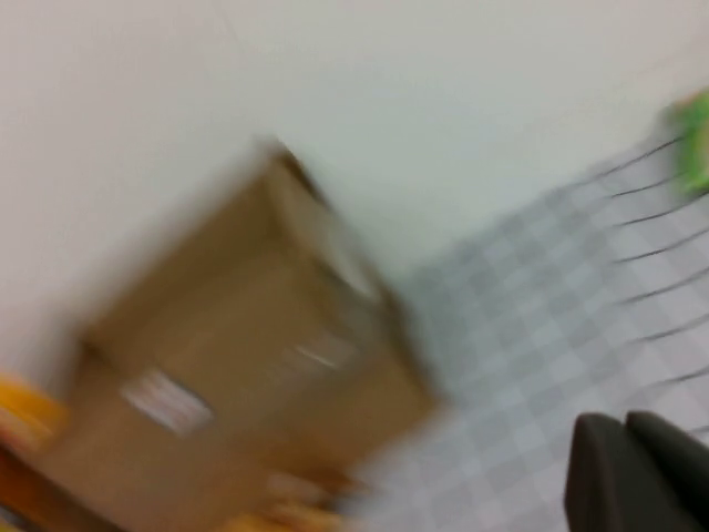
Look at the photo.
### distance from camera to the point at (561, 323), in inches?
18.6 in

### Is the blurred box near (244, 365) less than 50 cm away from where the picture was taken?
yes

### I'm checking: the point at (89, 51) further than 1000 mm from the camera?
no

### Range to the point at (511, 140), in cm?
55.6 cm

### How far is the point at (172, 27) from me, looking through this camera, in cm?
48.2 cm

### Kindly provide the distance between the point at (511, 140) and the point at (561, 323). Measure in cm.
16.8 cm

